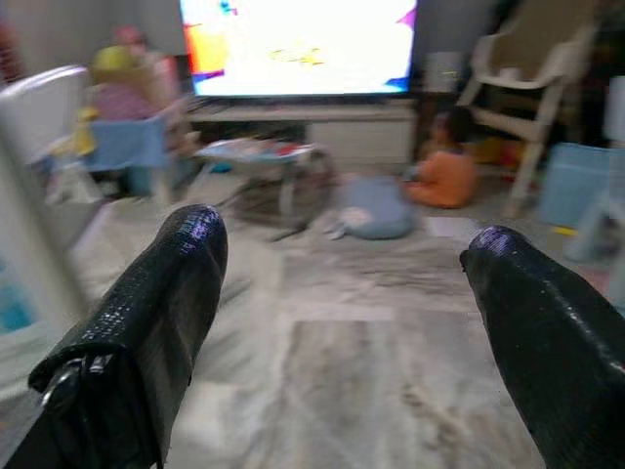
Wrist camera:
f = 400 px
### What is the true 3D distance from the point at (159,262) to the point at (12,198)?
0.680 m.

### What is the true 3D distance from the point at (374,378) to the point at (527,298)?
1.031 m.

### What is the true 3D distance from the point at (338,340) to the point at (380,447)?
0.319 m.

### Find the distance between the point at (338,340) and the camera.
1.141 m.

### What's the range from the camera to the point at (527,298)?
0.075 m.

### How much distance separates the camera from the point at (12,198)?
0.597 m.

